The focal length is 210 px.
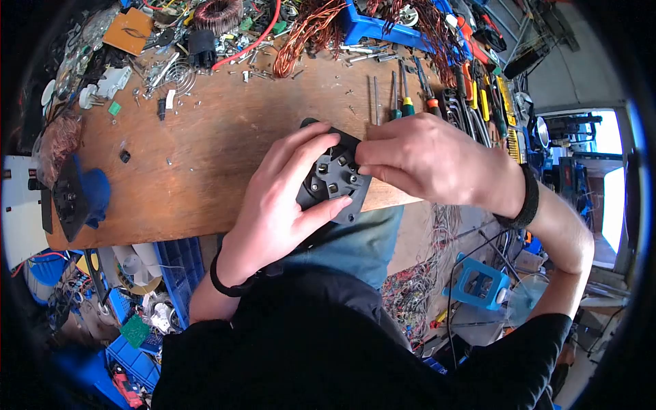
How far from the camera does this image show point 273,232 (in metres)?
0.205

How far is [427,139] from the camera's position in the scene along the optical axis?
0.162 meters

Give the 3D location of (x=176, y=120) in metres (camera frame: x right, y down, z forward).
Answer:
(-0.228, -0.129, 0.248)

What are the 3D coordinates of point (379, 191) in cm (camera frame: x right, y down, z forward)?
(10.2, -2.1, 36.1)

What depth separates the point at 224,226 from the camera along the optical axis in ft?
0.962

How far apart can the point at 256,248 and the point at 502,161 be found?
0.271 meters

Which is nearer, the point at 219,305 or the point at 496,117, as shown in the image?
the point at 219,305

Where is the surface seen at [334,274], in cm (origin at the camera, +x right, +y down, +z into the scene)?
(2.8, 16.2, 45.6)

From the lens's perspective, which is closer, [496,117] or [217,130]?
[217,130]

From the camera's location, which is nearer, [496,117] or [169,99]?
[169,99]

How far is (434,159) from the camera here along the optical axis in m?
0.162

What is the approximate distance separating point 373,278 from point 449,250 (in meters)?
1.119

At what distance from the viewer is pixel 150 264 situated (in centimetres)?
52.9

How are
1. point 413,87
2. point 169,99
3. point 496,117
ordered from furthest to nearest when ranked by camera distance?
point 496,117
point 413,87
point 169,99

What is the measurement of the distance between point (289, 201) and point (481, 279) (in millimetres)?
1988

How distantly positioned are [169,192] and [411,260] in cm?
132.0

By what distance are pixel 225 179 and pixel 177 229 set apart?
0.115 m

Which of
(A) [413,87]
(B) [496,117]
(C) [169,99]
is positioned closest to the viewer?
(C) [169,99]

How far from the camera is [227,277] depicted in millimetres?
227

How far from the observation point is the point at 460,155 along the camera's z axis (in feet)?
0.513

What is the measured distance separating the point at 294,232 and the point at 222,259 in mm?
108

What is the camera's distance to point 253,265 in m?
0.220

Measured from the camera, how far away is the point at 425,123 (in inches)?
6.67
